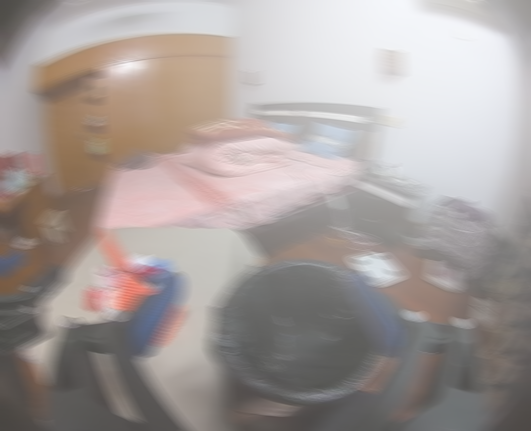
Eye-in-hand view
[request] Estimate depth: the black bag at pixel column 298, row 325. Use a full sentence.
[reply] The black bag at pixel column 298, row 325 is at a depth of 1.6ft.
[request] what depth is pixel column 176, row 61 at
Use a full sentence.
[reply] Pixel column 176, row 61 has a depth from the camera of 7.7ft.
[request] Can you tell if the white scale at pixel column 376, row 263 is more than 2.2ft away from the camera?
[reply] Yes
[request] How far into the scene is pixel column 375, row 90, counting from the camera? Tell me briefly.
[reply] Pixel column 375, row 90 appears at a camera distance of 4.4ft.
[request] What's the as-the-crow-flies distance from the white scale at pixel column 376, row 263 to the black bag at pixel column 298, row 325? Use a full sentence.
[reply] The estimated distance from the black bag at pixel column 298, row 325 to the white scale at pixel column 376, row 263 is 3.1ft.
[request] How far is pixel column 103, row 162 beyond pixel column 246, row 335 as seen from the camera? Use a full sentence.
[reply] Measured from the camera, pixel column 103, row 162 sits behind pixel column 246, row 335 by 7.0ft.
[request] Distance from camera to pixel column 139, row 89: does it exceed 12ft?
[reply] No
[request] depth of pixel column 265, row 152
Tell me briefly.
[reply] Measured from the camera, pixel column 265, row 152 is 4.8ft away.
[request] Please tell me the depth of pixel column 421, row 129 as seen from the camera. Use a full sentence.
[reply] The camera's distance to pixel column 421, row 129 comes out to 3.8ft.
